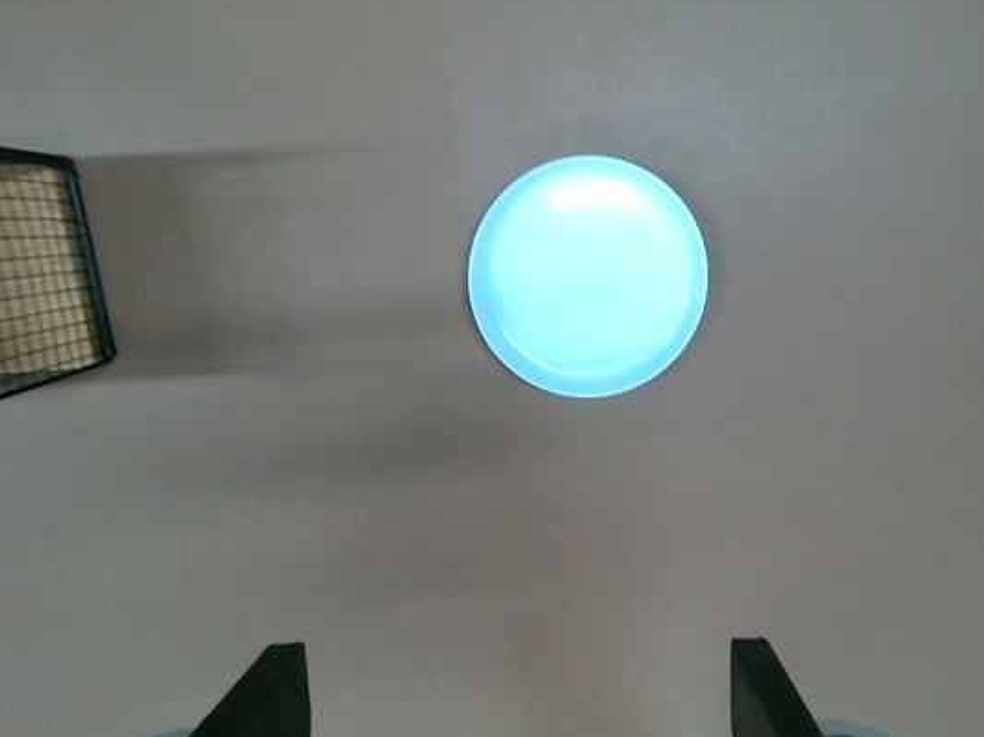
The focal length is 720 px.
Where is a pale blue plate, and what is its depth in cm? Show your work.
Location: (589, 255)
Opposite edges: (587, 156), (587, 396)
Span in the image = 396 - 156 = 240 px
True span ≈ 18.7 cm
Distance from the camera = focal length * true span / span in the image = 720 * 18.7 / 240 = 56.1 cm
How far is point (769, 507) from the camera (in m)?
0.62
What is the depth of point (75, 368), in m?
0.56
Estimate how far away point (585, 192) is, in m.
0.56
